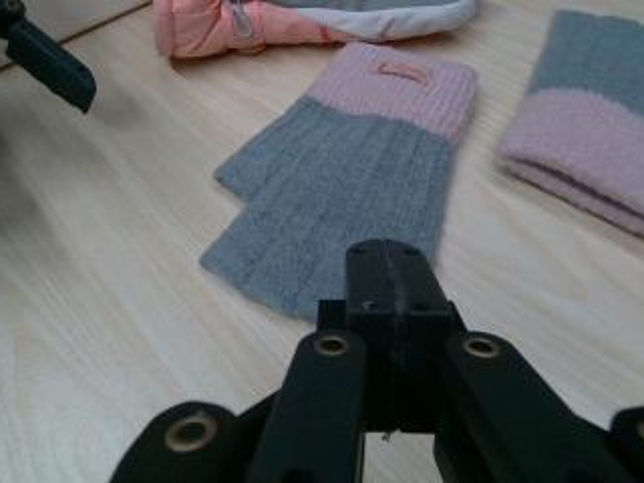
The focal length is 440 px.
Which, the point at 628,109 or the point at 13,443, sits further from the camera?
the point at 628,109

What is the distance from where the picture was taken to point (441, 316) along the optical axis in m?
0.073

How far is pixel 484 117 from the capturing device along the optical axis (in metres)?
0.224

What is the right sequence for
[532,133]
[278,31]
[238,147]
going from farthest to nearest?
[278,31] > [238,147] > [532,133]

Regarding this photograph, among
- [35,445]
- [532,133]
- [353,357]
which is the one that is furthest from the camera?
[532,133]

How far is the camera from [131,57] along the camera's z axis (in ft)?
0.936

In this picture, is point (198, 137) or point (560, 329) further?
point (198, 137)

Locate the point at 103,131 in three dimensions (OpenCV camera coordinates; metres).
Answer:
(-0.121, -0.061, 0.245)

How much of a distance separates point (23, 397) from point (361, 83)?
20.2 cm

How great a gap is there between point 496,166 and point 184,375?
0.540ft

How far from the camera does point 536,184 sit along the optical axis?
0.197 m

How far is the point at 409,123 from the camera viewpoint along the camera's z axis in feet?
0.679

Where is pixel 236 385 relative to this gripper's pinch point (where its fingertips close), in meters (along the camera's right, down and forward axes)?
(-0.044, 0.043, 0.046)

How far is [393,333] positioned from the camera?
2.92 inches

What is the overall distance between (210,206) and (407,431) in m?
0.155

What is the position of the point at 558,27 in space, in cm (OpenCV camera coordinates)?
(14.1, -12.7, 25.3)

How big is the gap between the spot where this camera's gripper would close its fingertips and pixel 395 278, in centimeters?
2.6

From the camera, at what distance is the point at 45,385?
0.545 feet

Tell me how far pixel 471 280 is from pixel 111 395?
0.469 feet

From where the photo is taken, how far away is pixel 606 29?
24.5 centimetres

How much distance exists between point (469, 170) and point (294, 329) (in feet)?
0.366

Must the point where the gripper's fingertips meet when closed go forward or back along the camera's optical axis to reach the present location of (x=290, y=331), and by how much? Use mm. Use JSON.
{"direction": "forward", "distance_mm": 56}

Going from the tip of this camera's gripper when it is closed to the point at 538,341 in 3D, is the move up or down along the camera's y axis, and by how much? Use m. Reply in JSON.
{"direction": "down", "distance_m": 0.028}

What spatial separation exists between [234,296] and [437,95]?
0.137 metres

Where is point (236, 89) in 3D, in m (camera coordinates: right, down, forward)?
(-0.050, -0.088, 0.256)

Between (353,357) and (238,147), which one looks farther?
(238,147)

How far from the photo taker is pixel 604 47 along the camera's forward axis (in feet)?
0.760
